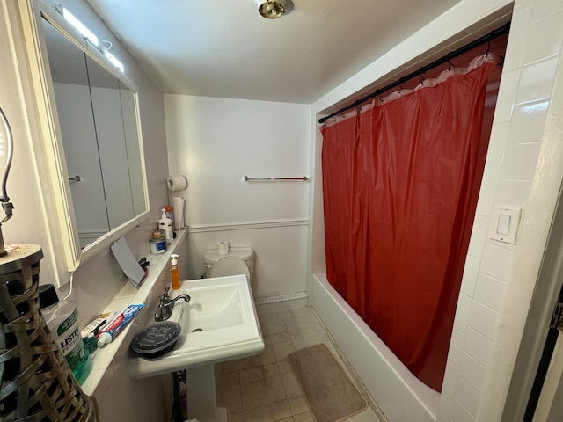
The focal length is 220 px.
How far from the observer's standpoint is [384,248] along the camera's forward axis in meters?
1.46

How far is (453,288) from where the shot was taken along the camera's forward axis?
48.6 inches

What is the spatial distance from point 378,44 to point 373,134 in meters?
0.50

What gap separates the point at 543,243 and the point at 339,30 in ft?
3.70

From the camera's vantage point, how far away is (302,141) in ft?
7.15

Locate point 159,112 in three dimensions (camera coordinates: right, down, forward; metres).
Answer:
(-0.95, -0.77, 1.70)

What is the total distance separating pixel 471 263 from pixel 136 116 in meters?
1.74

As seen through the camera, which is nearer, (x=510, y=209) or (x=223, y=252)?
(x=510, y=209)

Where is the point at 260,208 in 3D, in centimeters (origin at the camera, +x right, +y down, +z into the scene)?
(-21, -2, 219)

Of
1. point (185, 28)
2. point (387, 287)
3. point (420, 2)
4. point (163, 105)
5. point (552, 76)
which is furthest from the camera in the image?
point (163, 105)

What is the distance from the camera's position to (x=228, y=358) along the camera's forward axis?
921mm

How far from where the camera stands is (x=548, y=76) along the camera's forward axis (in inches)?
24.3

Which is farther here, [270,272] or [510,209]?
[270,272]

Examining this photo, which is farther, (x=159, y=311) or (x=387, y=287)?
(x=387, y=287)

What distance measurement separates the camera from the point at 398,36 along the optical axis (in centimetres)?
106

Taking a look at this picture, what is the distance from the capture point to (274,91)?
5.87 feet

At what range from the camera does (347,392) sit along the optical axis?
1512mm

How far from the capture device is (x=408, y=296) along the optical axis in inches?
50.4

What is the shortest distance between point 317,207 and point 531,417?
173cm

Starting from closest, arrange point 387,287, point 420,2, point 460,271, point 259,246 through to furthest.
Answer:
1. point 420,2
2. point 460,271
3. point 387,287
4. point 259,246

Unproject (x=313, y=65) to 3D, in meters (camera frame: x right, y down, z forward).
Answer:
(0.20, -0.90, 1.35)

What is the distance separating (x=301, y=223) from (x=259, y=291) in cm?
85

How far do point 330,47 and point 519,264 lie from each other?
4.05 feet
